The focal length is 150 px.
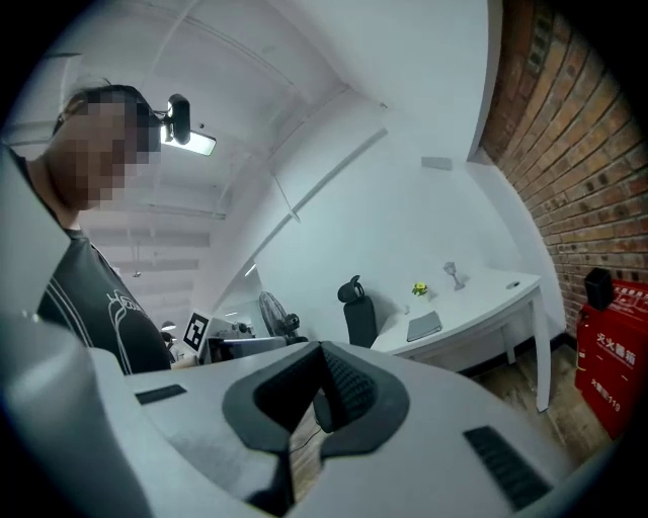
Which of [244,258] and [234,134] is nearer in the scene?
[234,134]

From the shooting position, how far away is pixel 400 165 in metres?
1.034

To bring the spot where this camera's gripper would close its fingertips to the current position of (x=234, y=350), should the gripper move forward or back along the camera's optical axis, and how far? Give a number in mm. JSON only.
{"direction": "forward", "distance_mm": 61}

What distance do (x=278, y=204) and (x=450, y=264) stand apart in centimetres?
176.5

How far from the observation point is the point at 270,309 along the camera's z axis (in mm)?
1328

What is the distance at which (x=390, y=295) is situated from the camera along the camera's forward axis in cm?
111.0

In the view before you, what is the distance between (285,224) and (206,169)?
1584 millimetres

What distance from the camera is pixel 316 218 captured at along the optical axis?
1492 mm

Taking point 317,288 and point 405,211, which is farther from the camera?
point 317,288

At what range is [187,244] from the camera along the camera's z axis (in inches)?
106.06

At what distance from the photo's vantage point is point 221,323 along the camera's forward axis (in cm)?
20.2

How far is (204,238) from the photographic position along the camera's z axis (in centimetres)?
305.1

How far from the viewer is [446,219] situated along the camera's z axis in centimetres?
88.3

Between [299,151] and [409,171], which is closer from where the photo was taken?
[409,171]

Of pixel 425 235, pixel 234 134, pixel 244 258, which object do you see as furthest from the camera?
pixel 244 258

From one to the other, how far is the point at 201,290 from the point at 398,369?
5162 mm

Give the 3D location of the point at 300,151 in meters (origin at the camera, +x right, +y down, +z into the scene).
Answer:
(-0.284, -1.276, 1.550)

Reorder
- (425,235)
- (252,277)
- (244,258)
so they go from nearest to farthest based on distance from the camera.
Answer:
1. (425,235)
2. (244,258)
3. (252,277)

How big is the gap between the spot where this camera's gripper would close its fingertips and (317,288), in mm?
1412

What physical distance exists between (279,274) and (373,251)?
114.1cm

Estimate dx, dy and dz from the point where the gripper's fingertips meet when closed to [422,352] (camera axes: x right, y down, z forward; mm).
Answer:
(405, 321, 397)

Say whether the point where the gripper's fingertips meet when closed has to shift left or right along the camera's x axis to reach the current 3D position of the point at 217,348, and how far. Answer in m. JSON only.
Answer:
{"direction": "left", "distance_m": 0.135}

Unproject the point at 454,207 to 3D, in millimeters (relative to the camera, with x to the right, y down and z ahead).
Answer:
(899, -367, 845)

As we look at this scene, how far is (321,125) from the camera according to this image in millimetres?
1375

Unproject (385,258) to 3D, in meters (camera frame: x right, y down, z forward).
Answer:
(0.469, -0.016, 1.135)

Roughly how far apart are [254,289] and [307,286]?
143.6 centimetres

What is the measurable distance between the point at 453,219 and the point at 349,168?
0.964 meters
